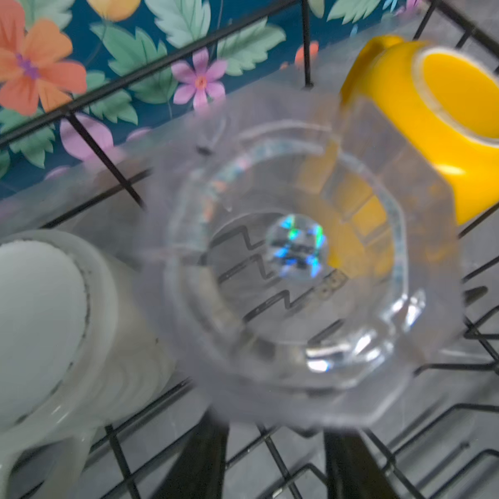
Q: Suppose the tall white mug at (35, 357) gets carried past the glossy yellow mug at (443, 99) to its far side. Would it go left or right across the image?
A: right
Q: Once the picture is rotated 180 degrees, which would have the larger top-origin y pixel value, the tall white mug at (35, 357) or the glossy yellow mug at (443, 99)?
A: the glossy yellow mug
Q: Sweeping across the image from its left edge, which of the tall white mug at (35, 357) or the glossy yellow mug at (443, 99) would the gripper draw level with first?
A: the tall white mug
